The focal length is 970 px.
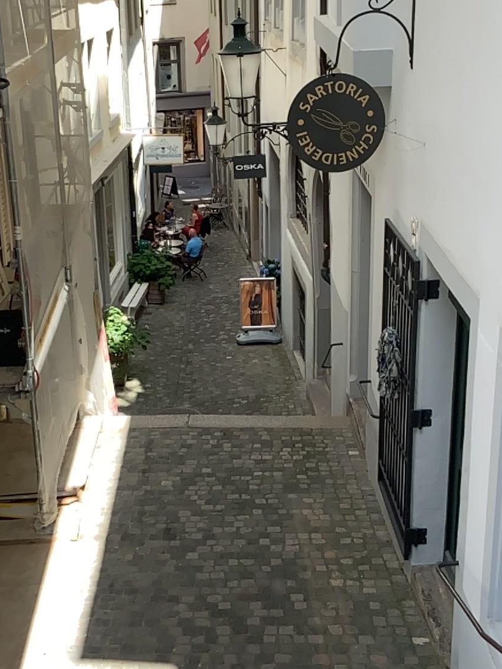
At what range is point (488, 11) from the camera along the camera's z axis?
3.89 meters

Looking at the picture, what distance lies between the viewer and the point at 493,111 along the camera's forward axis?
3.88 m

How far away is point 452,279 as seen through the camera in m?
4.88

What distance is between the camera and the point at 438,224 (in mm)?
4996

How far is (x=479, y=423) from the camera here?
460 centimetres
